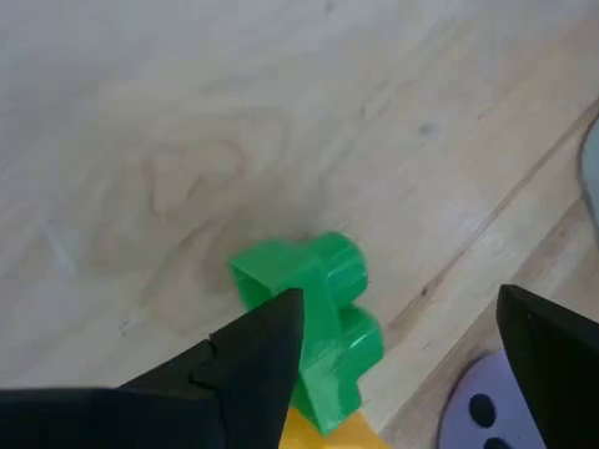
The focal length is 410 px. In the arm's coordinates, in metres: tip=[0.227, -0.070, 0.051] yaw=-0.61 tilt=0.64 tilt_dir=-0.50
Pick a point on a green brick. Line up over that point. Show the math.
Green brick: pixel (315, 318)
Spot straight below the gripper: (346, 270)
Gap right in the image ~ -0.014 m
Gap up in the image ~ -0.011 m
Image right, in the arm's axes = (cos(yaw), sin(yaw)) = (cos(-0.61), sin(-0.61)) = (0.820, -0.573)
Image up, in the arm's axes = (-sin(yaw), cos(yaw)) = (0.573, 0.820)
Move = gap right * image right + gap up * image up = -0.014 * (0.820, -0.573) + (-0.011) * (0.573, 0.820) = (-0.018, -0.001) m
Goal = tip + move = (0.227, -0.070) + (-0.018, -0.001) = (0.209, -0.071) m
Length of the move = sqrt((-0.018)**2 + (-0.001)**2) = 0.018 m
Lined up to begin with (within 0.02 m)? 0.018 < 0.02, so yes
